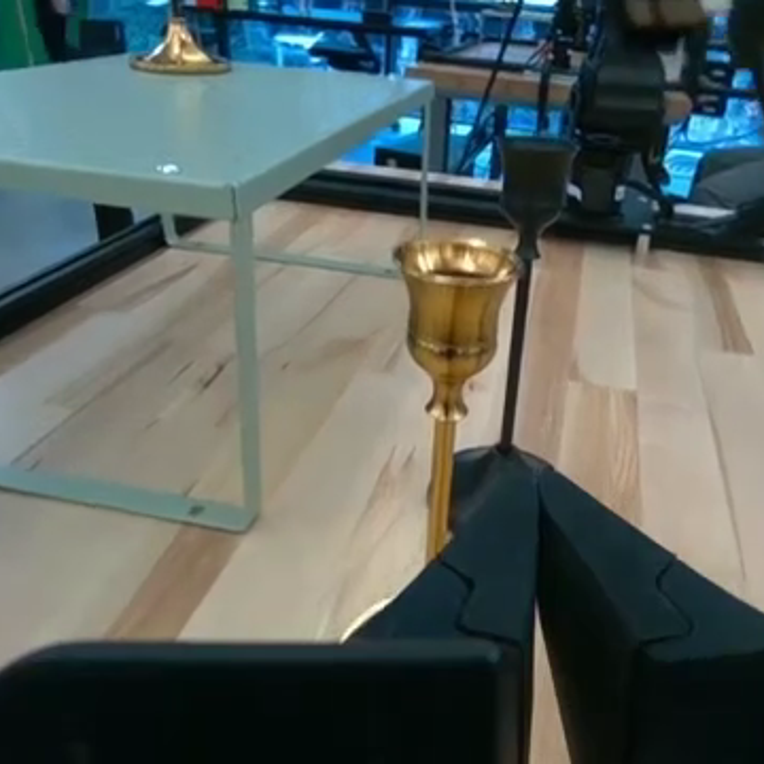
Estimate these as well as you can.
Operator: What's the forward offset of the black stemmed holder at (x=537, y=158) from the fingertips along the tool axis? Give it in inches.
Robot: The black stemmed holder at (x=537, y=158): 7.0 in.
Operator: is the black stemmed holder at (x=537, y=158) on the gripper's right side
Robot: Yes.
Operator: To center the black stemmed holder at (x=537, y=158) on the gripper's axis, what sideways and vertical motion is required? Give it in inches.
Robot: Move the gripper 0.5 in to the right and 1.9 in up.
